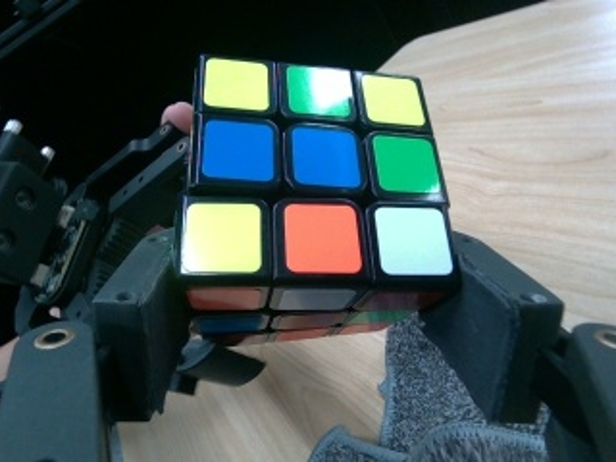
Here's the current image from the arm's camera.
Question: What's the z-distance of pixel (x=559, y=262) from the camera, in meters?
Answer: 0.225 m

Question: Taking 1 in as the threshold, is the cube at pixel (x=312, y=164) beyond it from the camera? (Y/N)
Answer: Y

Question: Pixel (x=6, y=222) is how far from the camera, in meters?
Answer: 0.150 m

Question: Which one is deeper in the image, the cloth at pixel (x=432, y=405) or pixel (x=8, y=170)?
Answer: the cloth at pixel (x=432, y=405)

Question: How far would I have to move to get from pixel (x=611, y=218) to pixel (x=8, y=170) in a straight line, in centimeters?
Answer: 28.3 cm

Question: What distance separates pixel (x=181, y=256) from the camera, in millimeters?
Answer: 70 mm

